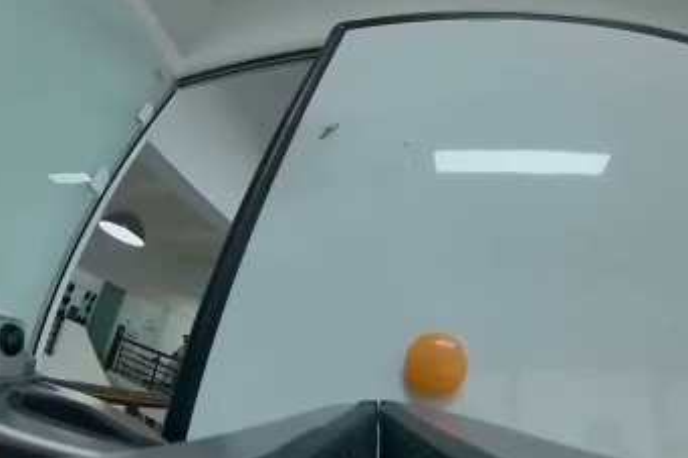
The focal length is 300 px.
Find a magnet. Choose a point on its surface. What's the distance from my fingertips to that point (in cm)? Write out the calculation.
Where the fingertips would meet: at (358, 396), depth ≈ 10.7 cm
Magnet: at (434, 366), depth ≈ 13.9 cm
Ahead = object depth - fingertip depth = 13.9 - 10.7 = 3.2 cm
Right of the fingertips ≈ 3.4 cm
Down from the fingertips ≈ 0.1 cm
Total distance = sqrt(ahead^2 + right^2 + down^2) = sqrt(3.2^2 + 3.4^2 + 0.1^2) = 4.7 cm
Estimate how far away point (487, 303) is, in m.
0.155
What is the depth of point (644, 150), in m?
0.175
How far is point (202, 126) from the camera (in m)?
1.577
